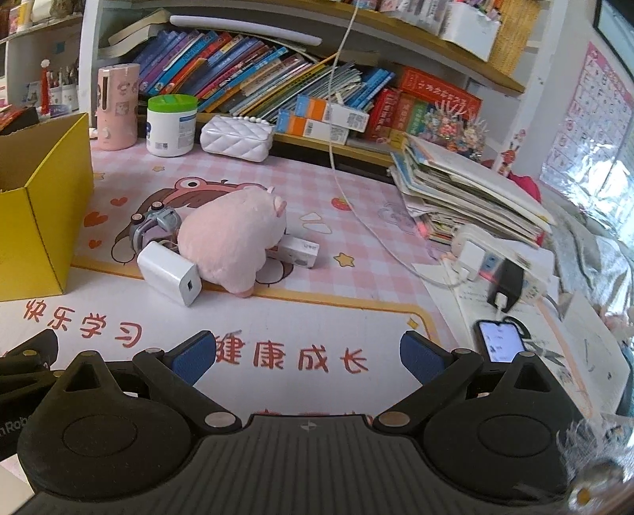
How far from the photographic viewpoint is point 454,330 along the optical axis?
0.30m

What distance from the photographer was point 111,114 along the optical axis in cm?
39.1

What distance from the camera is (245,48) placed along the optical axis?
47.6cm

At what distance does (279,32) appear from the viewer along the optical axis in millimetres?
444

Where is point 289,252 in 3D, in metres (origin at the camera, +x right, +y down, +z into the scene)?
(-0.018, -0.011, 0.308)

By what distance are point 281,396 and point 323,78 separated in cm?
57.7

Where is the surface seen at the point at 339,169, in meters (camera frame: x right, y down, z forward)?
(0.068, -0.194, 0.593)

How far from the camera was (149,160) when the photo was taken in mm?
432

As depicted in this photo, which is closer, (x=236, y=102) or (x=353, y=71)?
(x=353, y=71)

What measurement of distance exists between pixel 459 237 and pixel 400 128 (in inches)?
14.89

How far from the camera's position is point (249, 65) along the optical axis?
0.49 metres

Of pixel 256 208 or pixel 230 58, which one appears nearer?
pixel 256 208

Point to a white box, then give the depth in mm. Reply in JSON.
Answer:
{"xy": [299, 253], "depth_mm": 307}

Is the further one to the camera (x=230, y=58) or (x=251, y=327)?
(x=230, y=58)

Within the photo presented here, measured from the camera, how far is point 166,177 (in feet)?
1.33

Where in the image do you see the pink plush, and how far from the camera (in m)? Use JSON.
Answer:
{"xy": [234, 246], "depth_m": 0.235}

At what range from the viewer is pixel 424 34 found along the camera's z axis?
39.0 centimetres

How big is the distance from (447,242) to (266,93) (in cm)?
45.5

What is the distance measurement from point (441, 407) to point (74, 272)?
32.3 cm
